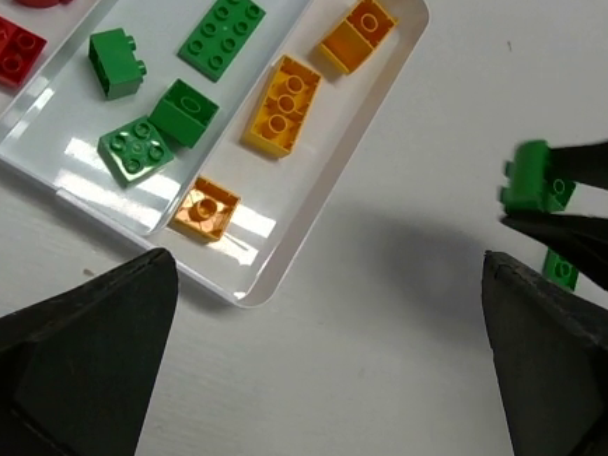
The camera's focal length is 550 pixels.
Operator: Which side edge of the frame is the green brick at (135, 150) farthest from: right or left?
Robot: right
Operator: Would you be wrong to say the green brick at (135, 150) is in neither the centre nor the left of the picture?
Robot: yes
